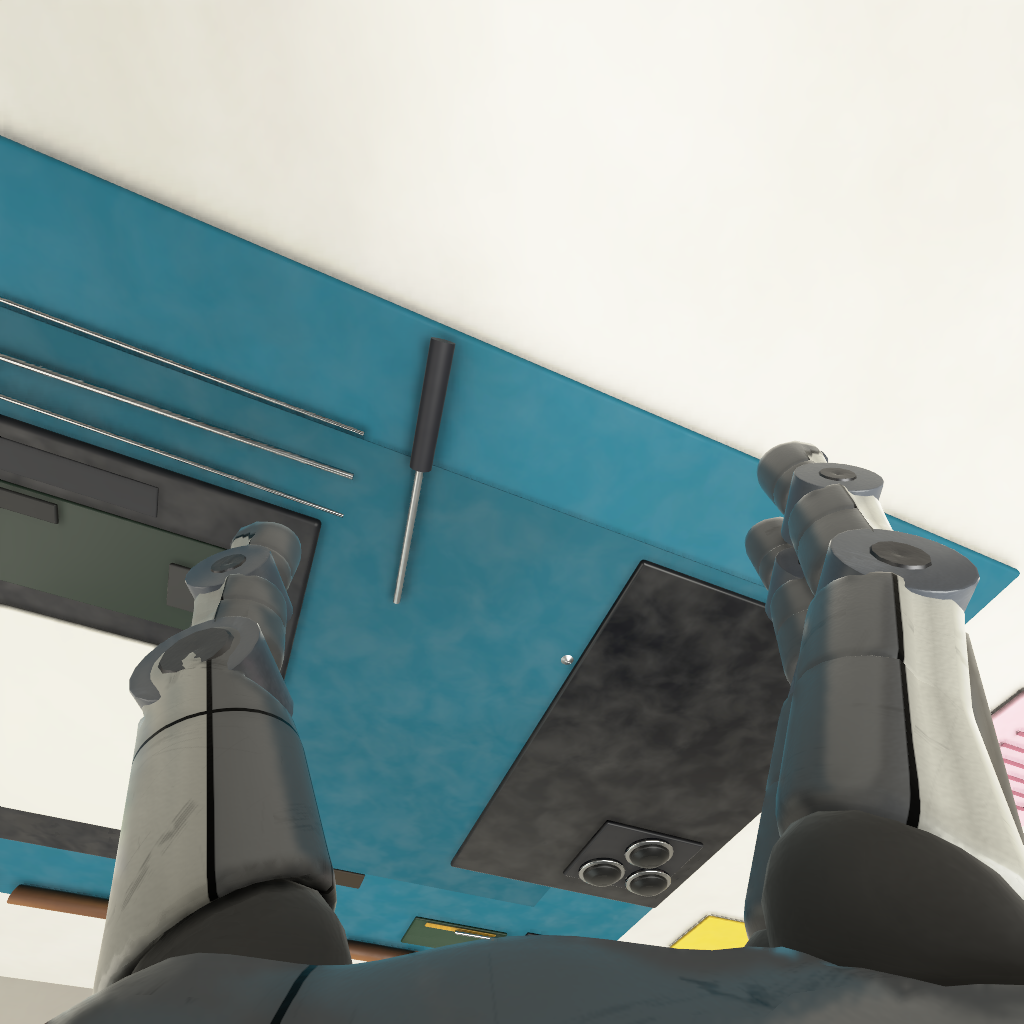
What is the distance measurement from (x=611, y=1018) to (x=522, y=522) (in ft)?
1.188

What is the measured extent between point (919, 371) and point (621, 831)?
24.02 inches

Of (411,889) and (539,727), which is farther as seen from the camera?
(411,889)

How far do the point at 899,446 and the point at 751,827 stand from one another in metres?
0.564

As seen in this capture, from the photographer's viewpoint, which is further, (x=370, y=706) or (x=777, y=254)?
(x=370, y=706)

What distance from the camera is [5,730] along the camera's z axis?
48.4 cm

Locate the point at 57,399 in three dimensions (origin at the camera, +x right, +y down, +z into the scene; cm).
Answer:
(-35.1, -8.7, 33.8)

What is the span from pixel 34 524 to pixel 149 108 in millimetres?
335

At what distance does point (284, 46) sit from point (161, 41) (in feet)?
0.237

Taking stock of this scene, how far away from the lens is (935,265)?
1.027 feet

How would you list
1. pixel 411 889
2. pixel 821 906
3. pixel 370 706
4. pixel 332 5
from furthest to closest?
pixel 411 889, pixel 370 706, pixel 332 5, pixel 821 906

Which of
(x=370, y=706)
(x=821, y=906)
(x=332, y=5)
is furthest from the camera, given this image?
(x=370, y=706)

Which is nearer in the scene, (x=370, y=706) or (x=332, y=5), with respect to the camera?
(x=332, y=5)

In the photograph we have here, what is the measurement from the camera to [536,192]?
29.3 cm

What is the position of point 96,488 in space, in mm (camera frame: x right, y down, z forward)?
(-342, -19, 360)

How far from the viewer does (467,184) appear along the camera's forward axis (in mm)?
291

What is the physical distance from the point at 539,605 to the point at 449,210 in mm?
331

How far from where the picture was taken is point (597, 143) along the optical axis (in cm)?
28.1

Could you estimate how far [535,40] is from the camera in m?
0.260

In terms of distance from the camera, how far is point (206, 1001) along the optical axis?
0.101 feet

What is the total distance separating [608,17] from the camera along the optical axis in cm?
25.6

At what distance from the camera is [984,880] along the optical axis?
0.104 ft

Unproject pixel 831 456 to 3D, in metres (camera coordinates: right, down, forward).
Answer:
(0.275, -0.048, 0.376)
